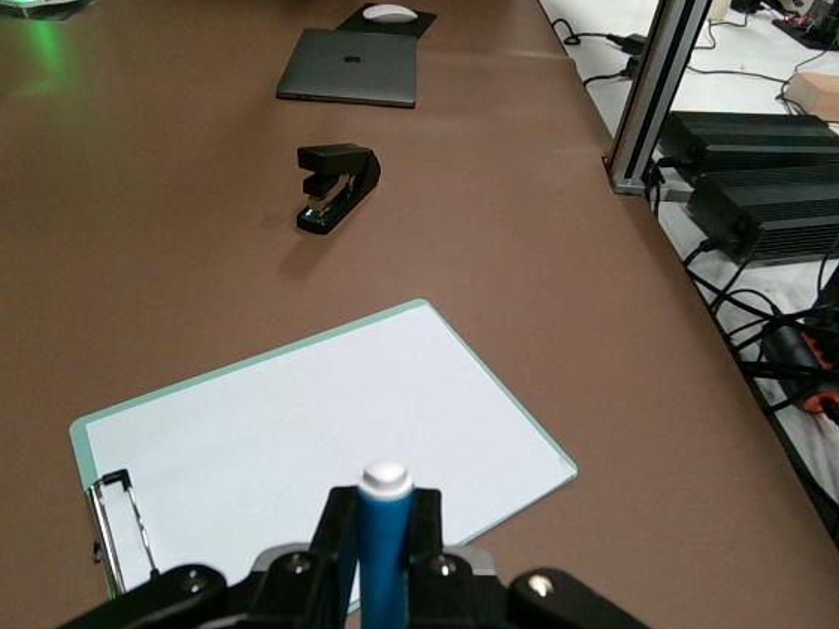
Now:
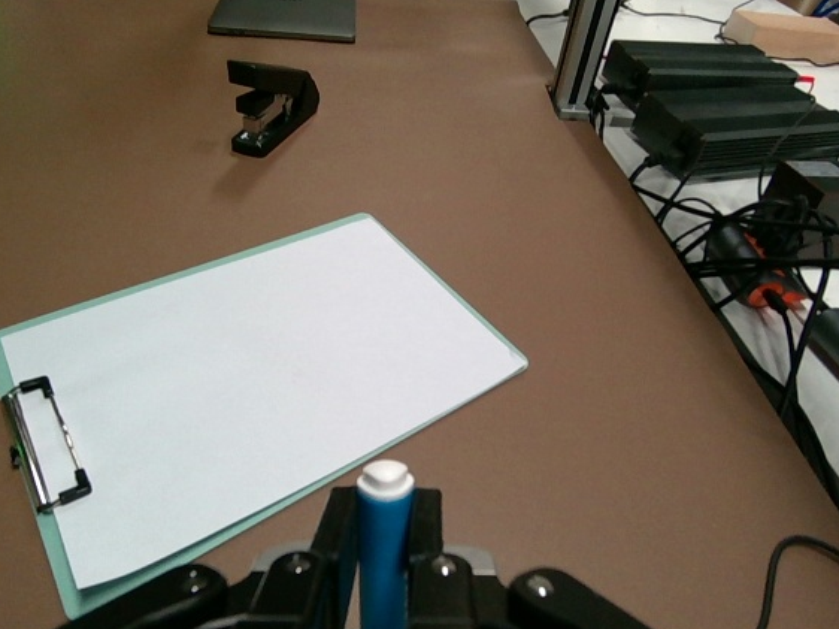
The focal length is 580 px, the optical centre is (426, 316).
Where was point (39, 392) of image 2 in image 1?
[119, 485]
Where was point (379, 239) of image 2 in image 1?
[435, 328]
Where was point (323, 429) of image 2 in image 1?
hidden
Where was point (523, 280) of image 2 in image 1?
[574, 377]
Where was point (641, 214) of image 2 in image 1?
[695, 304]
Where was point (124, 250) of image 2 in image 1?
[196, 333]
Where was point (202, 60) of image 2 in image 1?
[271, 128]
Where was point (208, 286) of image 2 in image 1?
[273, 375]
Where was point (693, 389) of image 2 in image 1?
[744, 506]
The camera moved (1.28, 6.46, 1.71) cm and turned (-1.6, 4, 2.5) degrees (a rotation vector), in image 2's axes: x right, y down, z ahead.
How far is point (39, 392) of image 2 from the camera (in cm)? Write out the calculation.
Same point in image 1: (119, 485)
Lens distortion: small
Corrected for the turn = (119, 485) rotated by (1.6, -4, -2.5) degrees = (76, 488)
Disparity in y = 488 - 392 = 96 px
Pixels from centre = 488 - 316 = 172 px
Depth = (focal length * move down - pixels from centre * move ahead) / disparity = (580 * 6.46 - 172 * 1.71) / 96 = (3746.8 - 294.12) / 96 = 3452.68 / 96 = 36.0 cm
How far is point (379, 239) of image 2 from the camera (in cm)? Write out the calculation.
Same point in image 1: (435, 328)
Lens distortion: small
Corrected for the turn = (435, 328) rotated by (1.6, -4, -2.5) degrees = (395, 312)
Disparity in y = 312 - 239 = 73 px
Pixels from centre = 312 - 316 = -4 px
Depth = (focal length * move down - pixels from centre * move ahead) / disparity = (580 * 6.46 - (-4) * 1.71) / 73 = (3746.8 - (-6.84)) / 73 = 3753.64 / 73 = 51.4 cm
